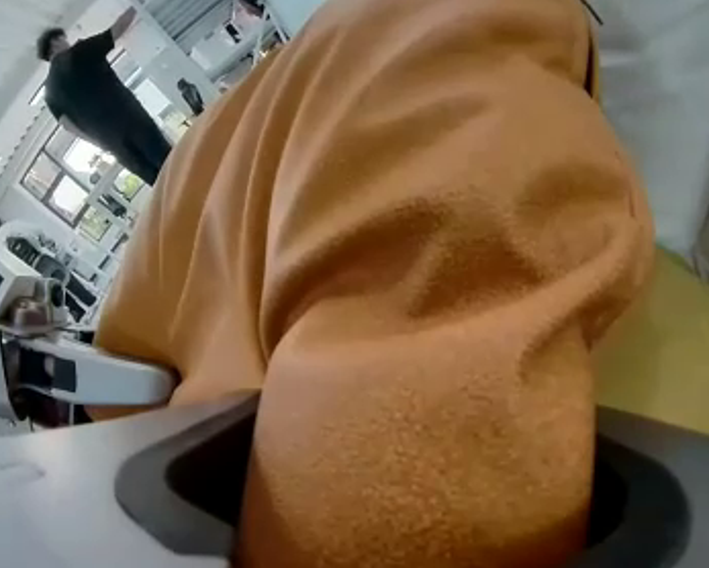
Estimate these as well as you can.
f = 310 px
what is distance of the spot at pixel (601, 15) to the camera
Use cm. Roughly is fine.
11 centimetres

Depth of the spot at pixel (282, 35) from the viewer (cm)? Roughly is fine.
95 centimetres

Give me the range from the camera to the spot at pixel (622, 3). Use cm. Roughly is fine.
9 centimetres

How much is the distance from the spot at pixel (601, 15) to the spot at pixel (658, 193) (cm)? Roughly is fine.
13 centimetres

